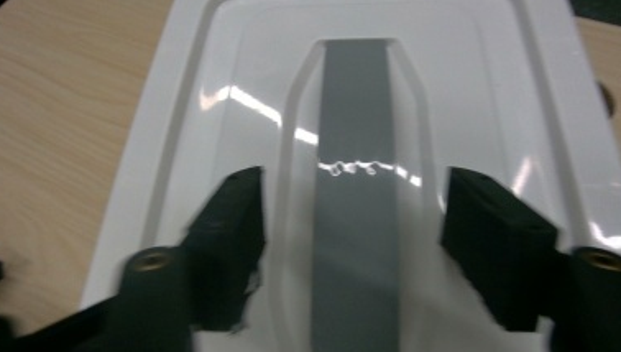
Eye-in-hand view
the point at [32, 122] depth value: 31.8 cm.
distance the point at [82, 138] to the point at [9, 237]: 9.0 cm.
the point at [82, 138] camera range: 30.4 cm.
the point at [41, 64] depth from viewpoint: 34.3 cm.
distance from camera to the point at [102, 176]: 28.8 cm.
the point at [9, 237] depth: 27.8 cm.
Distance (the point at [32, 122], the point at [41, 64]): 6.4 cm.
